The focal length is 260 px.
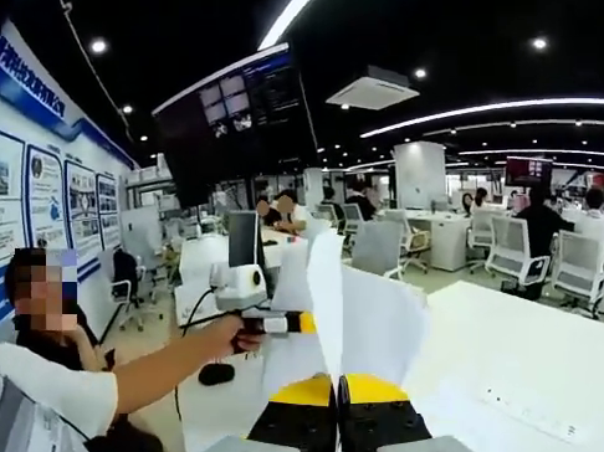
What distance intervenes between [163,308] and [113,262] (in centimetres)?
98.1

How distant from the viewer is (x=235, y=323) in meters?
0.364

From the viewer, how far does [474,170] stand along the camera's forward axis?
16.674 ft

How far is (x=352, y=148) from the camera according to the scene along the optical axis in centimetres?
569.9

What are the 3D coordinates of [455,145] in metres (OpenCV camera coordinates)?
(3.516, -2.019, 5.220)

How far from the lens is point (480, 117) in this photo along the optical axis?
164.25 inches

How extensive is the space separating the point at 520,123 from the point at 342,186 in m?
4.148

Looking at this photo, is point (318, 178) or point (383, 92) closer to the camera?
point (383, 92)

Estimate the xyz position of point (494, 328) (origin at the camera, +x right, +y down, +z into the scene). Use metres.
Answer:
(0.591, 0.307, 0.605)

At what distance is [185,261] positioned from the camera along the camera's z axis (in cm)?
205.2

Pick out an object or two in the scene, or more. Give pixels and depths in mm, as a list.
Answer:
- table (533, 415): 249 mm

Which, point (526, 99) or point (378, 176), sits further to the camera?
point (378, 176)

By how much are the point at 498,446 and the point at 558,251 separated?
7.469 feet

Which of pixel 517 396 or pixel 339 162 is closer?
pixel 517 396

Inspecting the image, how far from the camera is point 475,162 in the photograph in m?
5.081

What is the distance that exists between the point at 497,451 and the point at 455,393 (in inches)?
7.37

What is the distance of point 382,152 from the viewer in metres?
5.559

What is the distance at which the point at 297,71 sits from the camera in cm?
60.6
